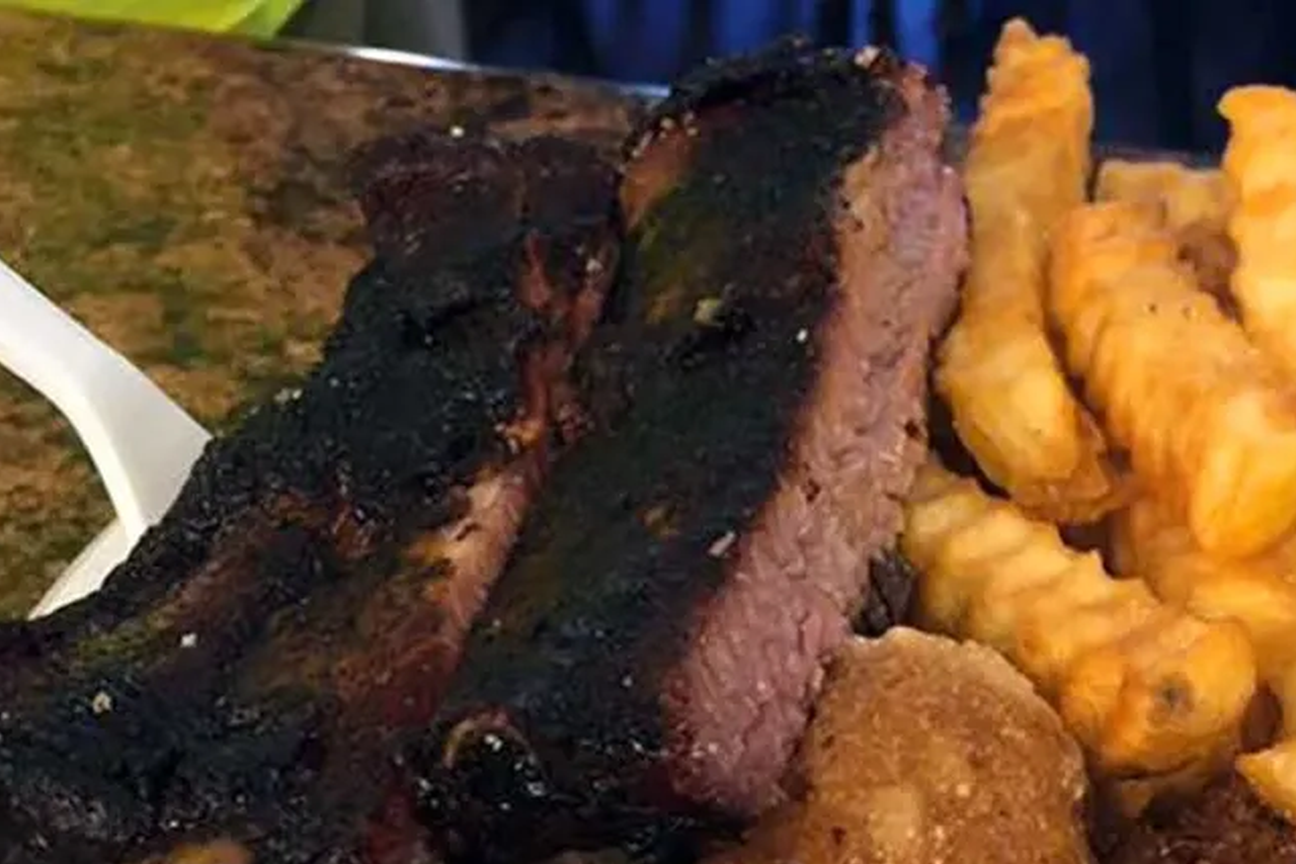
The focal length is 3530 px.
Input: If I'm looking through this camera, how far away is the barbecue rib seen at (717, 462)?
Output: 39.0 cm
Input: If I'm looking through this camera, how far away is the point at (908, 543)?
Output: 42.0 cm
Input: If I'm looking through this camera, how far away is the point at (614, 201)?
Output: 43.2 cm
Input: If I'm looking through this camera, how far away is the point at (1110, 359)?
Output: 41.2 cm
